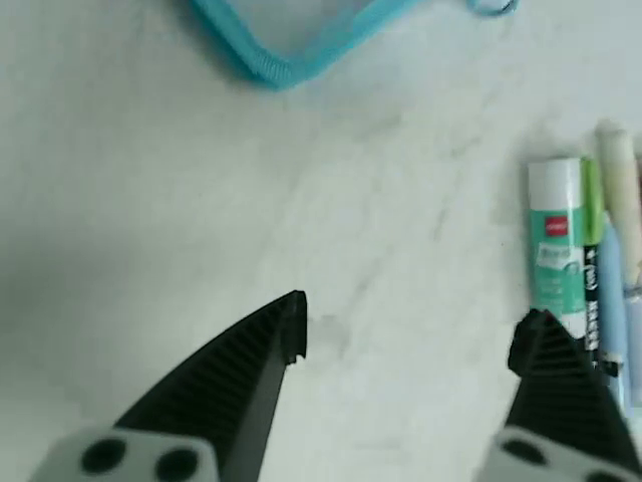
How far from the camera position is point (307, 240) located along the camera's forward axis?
19.7 centimetres

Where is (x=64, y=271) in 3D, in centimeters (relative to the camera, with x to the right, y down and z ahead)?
(-11.0, 1.2, 18.7)

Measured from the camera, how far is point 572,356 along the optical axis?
0.10 meters

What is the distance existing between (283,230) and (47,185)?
3.77 inches

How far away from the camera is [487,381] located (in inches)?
8.57

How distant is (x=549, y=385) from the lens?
0.313 ft

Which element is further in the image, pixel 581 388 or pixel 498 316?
pixel 498 316

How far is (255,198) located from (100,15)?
0.304 feet

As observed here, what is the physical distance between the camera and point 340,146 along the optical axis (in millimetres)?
194

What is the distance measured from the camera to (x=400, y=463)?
21.9 cm

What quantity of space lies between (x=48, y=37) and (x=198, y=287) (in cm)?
11.4

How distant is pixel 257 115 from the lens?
0.620ft

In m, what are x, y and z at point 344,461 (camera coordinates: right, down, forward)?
(0.007, 0.104, 0.215)

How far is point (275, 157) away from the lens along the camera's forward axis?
0.19m

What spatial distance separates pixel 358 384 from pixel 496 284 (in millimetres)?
79

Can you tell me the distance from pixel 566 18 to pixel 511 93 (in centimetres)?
4.1

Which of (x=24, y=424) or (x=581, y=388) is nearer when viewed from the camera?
(x=581, y=388)

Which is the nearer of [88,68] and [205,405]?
[205,405]

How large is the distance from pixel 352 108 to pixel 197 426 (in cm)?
14.6

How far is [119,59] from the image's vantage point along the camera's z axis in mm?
181

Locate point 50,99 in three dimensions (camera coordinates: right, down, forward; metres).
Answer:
(-0.111, -0.056, 0.179)
